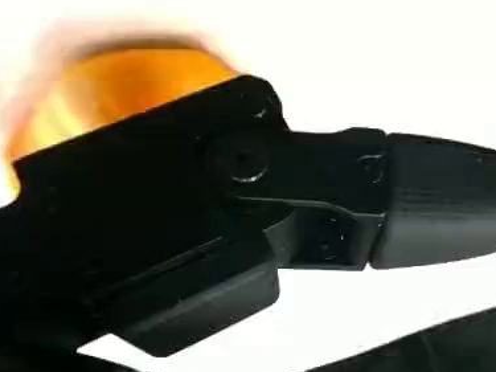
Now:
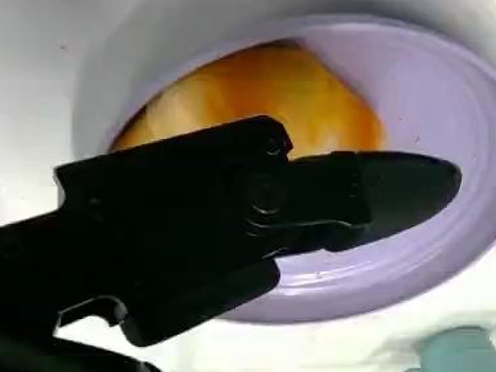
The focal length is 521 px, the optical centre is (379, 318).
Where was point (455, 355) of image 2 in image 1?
out of view
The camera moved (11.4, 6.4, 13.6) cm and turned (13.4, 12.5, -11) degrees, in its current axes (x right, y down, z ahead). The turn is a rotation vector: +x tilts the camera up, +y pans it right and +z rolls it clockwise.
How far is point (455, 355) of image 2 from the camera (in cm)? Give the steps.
In image 1: out of view, so can't triangulate
Estimated depth: about 43.7 cm
